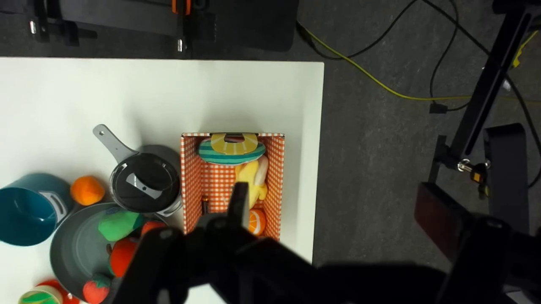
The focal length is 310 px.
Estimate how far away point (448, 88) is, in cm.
157.6
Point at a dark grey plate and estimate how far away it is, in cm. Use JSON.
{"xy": [79, 256], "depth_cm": 64.8}
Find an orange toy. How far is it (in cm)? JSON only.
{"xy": [87, 191], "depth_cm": 57.8}
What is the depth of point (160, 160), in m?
0.542
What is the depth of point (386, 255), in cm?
181.8
